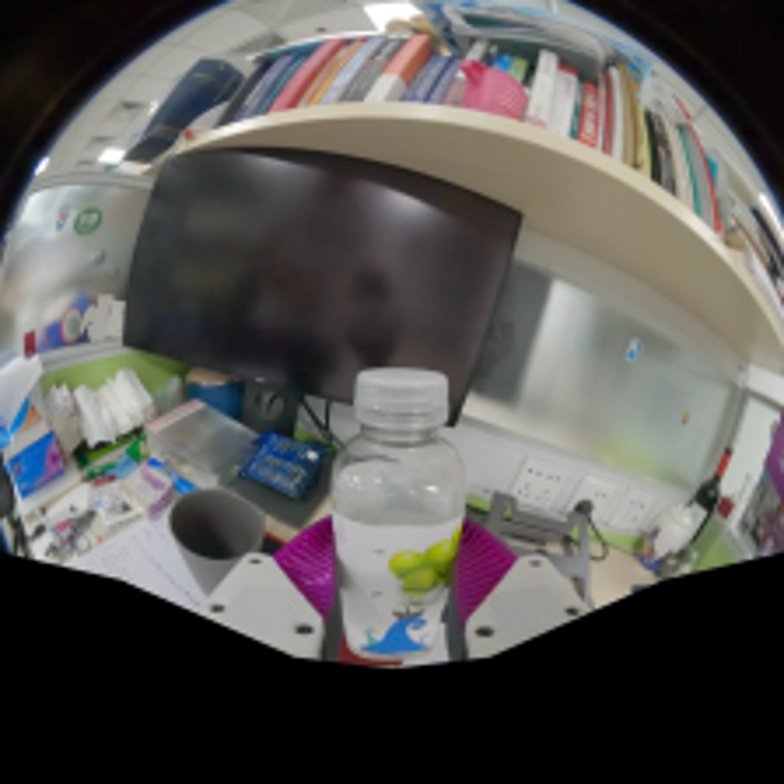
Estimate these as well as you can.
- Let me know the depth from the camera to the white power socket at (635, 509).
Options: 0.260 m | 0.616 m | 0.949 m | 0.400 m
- 0.400 m
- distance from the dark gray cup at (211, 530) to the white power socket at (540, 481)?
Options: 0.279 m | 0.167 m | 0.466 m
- 0.466 m
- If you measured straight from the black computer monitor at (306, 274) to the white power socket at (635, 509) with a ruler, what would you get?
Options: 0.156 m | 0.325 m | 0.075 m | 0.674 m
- 0.674 m
